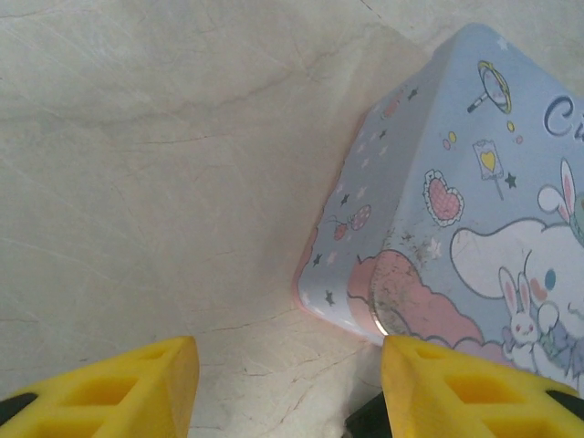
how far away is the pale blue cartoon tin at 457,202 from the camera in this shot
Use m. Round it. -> 0.12 m
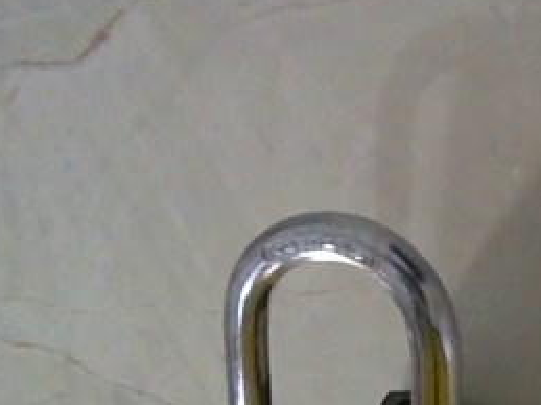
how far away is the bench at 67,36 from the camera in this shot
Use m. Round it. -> 0.13 m
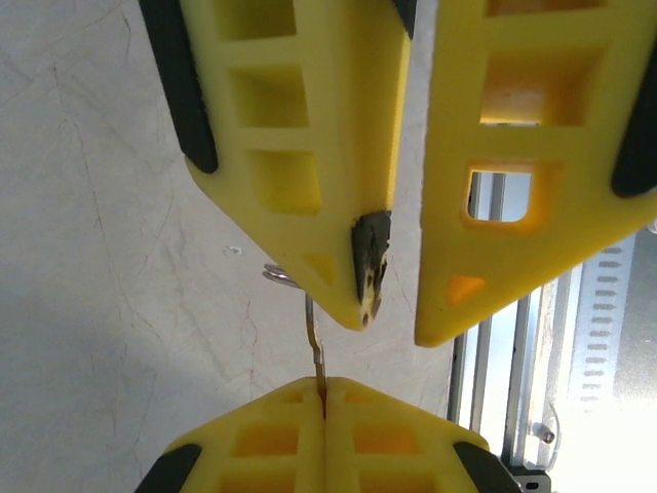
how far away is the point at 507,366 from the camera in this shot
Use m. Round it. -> 0.31 m
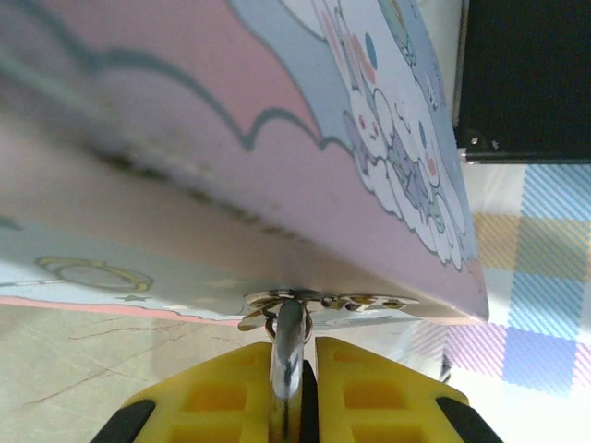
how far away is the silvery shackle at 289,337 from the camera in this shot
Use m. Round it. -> 0.06 m
